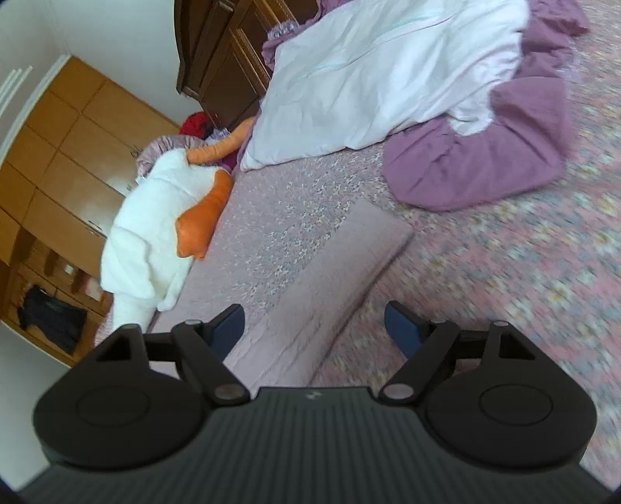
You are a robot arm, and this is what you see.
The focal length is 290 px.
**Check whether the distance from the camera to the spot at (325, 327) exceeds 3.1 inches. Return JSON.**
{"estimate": true}

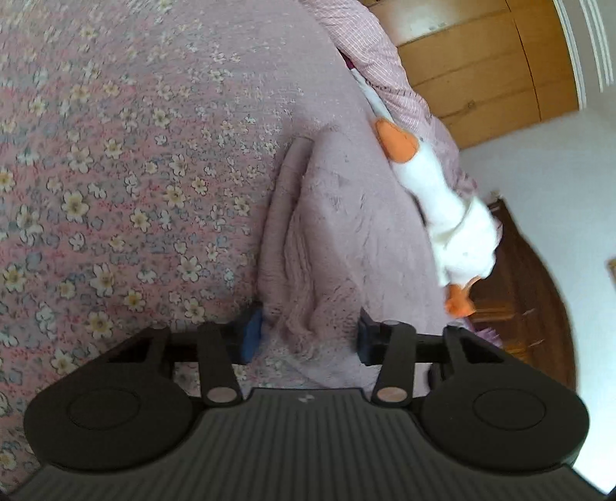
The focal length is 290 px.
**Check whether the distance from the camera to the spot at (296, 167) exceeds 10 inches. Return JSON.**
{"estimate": false}

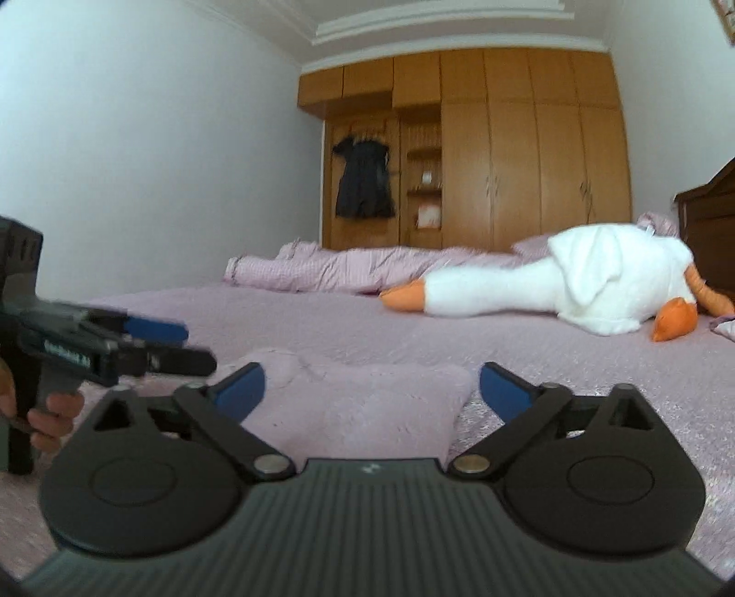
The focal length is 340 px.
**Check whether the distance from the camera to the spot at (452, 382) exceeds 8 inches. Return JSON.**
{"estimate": true}

